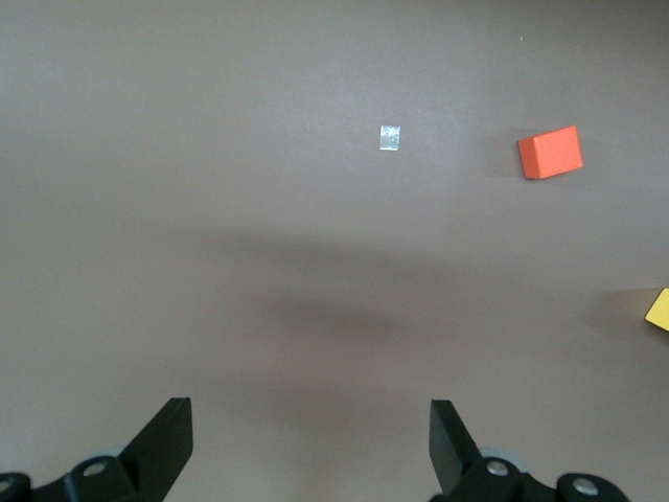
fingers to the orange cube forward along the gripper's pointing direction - 12.6 in
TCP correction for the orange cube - 10.1 in to the right, then 6.0 in up
